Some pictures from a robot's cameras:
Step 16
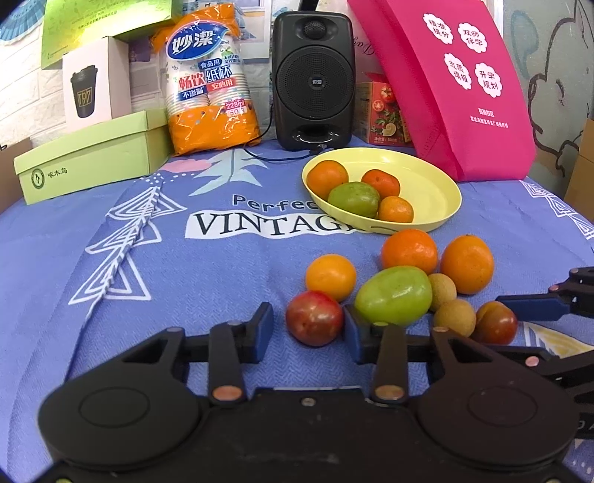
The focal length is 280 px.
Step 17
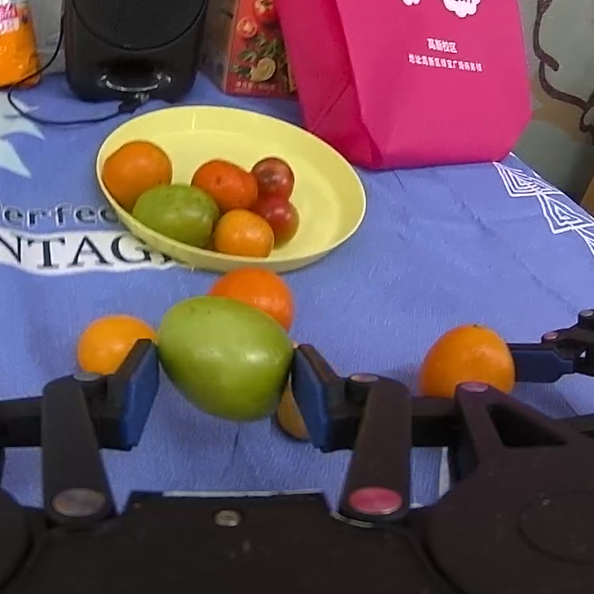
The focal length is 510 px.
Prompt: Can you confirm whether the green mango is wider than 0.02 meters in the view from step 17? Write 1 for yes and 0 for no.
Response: 1

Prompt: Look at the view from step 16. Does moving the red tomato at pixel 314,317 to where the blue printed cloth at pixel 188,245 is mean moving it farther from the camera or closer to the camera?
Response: Farther

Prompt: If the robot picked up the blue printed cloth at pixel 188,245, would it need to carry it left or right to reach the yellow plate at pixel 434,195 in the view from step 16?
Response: Right

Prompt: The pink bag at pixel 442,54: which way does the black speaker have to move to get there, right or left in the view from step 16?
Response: Right

